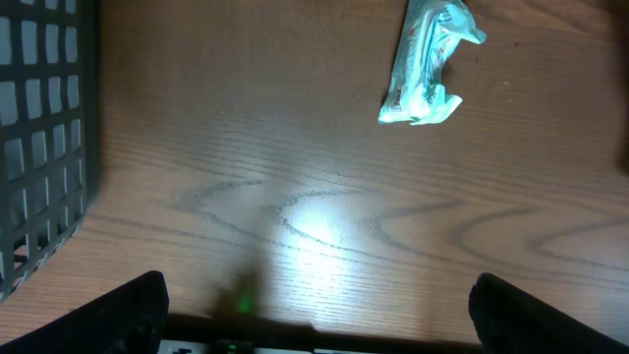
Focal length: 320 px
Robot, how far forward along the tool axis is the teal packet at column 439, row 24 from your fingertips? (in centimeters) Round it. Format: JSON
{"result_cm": 20}
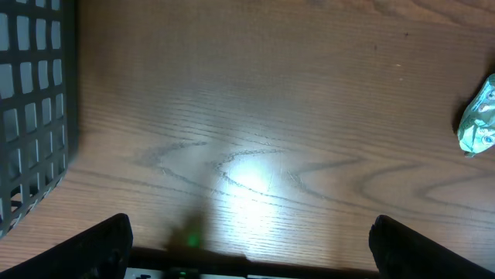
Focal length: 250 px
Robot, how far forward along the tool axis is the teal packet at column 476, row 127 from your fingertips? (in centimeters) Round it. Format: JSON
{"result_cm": 20}
